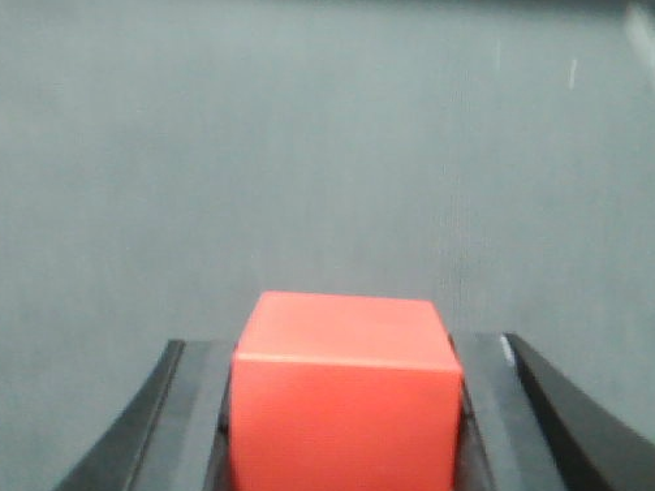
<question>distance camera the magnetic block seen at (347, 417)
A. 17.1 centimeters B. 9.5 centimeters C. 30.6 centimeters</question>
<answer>B. 9.5 centimeters</answer>
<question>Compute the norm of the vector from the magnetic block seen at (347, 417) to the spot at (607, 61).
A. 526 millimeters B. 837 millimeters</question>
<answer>B. 837 millimeters</answer>
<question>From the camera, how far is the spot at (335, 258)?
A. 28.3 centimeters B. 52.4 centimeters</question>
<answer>B. 52.4 centimeters</answer>
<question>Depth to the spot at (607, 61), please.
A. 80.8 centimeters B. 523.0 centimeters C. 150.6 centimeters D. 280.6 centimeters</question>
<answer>A. 80.8 centimeters</answer>
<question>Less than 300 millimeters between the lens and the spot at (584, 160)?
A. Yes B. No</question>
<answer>B. No</answer>
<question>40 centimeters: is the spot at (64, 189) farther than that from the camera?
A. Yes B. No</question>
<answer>A. Yes</answer>
